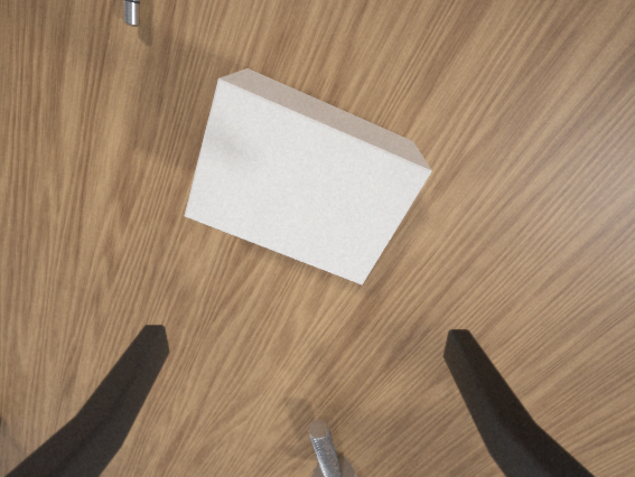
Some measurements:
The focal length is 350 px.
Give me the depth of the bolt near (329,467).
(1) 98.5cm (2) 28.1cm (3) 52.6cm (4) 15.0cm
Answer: 2
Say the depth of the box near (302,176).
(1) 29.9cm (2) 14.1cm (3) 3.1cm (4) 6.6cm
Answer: 2
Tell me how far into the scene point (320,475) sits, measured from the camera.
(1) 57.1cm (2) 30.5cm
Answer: 2
